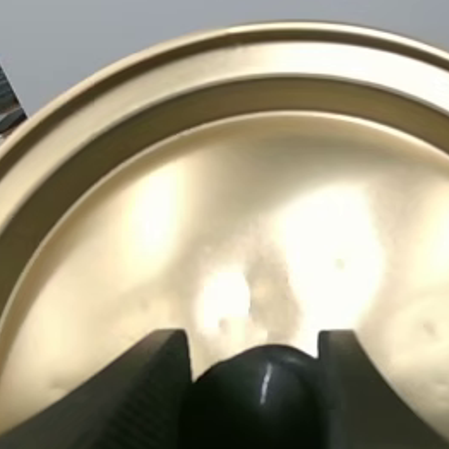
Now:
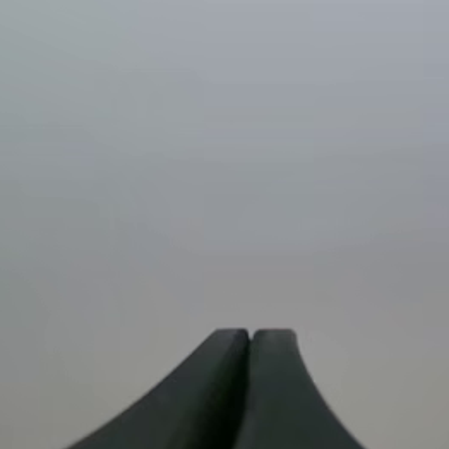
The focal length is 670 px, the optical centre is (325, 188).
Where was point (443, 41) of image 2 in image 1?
out of view
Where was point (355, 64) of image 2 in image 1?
out of view
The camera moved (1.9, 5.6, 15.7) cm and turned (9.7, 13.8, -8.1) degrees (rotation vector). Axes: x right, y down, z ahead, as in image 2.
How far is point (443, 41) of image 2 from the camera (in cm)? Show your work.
Match in image 1: out of view, so can't triangulate
Estimated depth ≈ 37.2 cm
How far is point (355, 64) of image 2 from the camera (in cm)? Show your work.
Match in image 1: out of view, so can't triangulate
Estimated depth ≈ 37.8 cm
